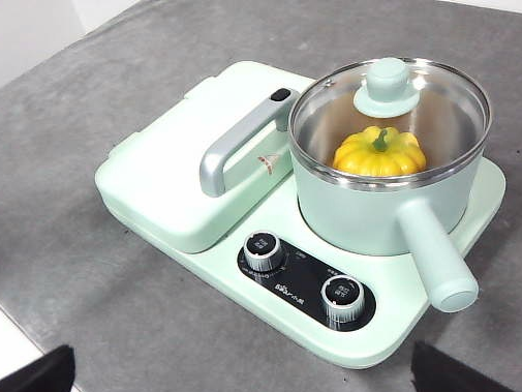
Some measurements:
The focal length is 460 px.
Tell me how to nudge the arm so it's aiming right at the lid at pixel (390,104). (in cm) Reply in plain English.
The horizontal and vertical correction to target the lid at pixel (390,104) is 11.0 centimeters to the right and 4.4 centimeters up.
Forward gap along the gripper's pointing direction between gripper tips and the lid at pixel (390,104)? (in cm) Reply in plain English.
Measured along the approach axis, the fingertips are short of the lid at pixel (390,104) by 26.3 centimeters.
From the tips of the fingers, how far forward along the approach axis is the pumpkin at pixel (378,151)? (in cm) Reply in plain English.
Projected onto the approach axis, the distance from the fingertips to the pumpkin at pixel (378,151) comes to 30.7 centimeters.
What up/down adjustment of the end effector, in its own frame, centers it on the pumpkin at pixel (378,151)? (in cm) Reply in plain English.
Seen from the wrist camera, the pumpkin at pixel (378,151) sits off the gripper axis vertically, at 0.2 centimeters up.
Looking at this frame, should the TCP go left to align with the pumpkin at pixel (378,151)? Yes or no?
no
